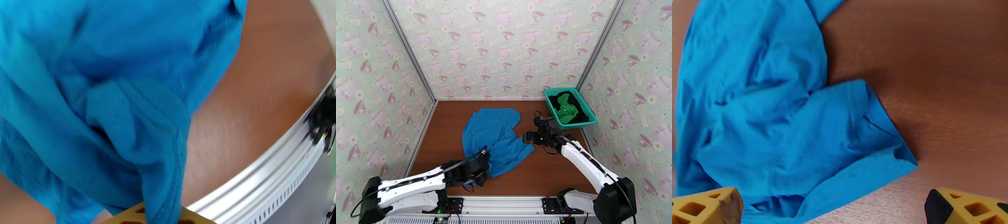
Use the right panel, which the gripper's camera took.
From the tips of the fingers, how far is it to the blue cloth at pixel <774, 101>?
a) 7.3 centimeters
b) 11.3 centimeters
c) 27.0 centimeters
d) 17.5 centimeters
d
